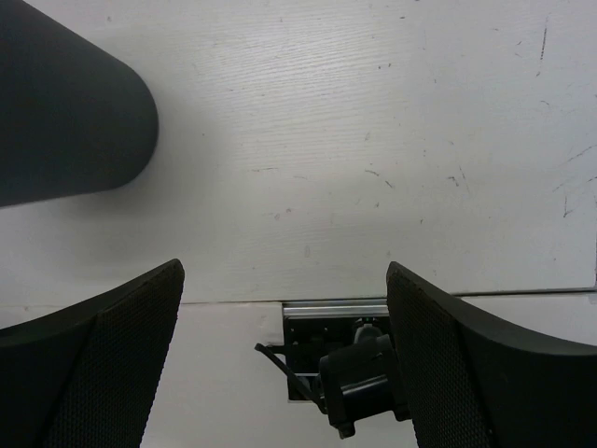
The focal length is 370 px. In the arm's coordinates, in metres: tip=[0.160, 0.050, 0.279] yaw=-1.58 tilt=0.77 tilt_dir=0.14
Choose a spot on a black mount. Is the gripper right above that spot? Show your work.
Black mount: at (359, 378)
Where the gripper would land: (327, 214)
Gap right in the image ≈ 0.038 m
Gap up in the image ≈ -0.121 m
Image right, in the arm's axes = (cos(yaw), sin(yaw)) = (cos(-1.58), sin(-1.58)) = (-0.009, -1.000)
Image up, in the arm's axes = (-sin(yaw), cos(yaw)) = (1.000, -0.009)
Move = gap right · image right + gap up · image up = 0.038 · (-0.009, -1.000) + (-0.121) · (1.000, -0.009) = (-0.121, -0.037) m
Goal = tip + move = (0.160, 0.050) + (-0.121, -0.037) = (0.039, 0.013) m
Length of the move = √((-0.121)² + (-0.037)²) = 0.127 m
Lined up (within 0.02 m)? 0.127 ≥ 0.02, so no
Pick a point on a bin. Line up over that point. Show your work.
Bin: at (65, 112)
Where the gripper would land: (327, 214)
Gap right in the image ≈ -0.170 m
Gap up in the image ≈ 0.082 m
Image right, in the arm's axes = (cos(yaw), sin(yaw)) = (cos(-1.58), sin(-1.58)) = (-0.009, -1.000)
Image up, in the arm's axes = (-sin(yaw), cos(yaw)) = (1.000, -0.009)
Move = gap right · image right + gap up · image up = -0.170 · (-0.009, -1.000) + 0.082 · (1.000, -0.009) = (0.084, 0.169) m
Goal = tip + move = (0.160, 0.050) + (0.084, 0.169) = (0.244, 0.219) m
Length of the move = √(0.084² + 0.169²) = 0.189 m
Lined up to begin with (within 0.02 m)? 0.189 ≥ 0.02, so no
